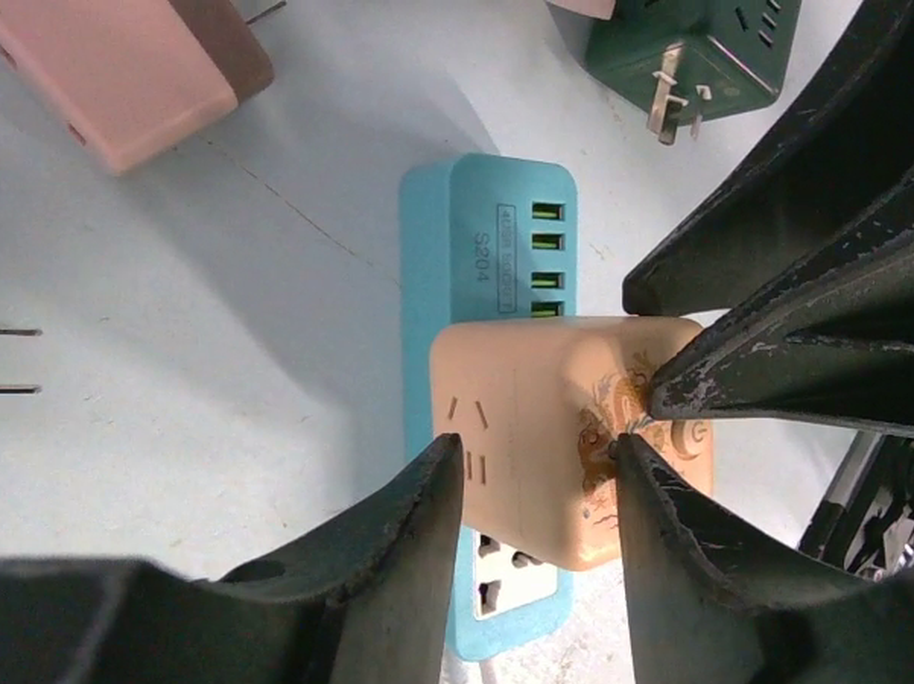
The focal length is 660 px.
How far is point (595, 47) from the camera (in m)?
0.240
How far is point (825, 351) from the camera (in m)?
0.141
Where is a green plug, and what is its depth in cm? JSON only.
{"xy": [688, 57], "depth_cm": 21.9}
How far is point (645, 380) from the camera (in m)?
0.153
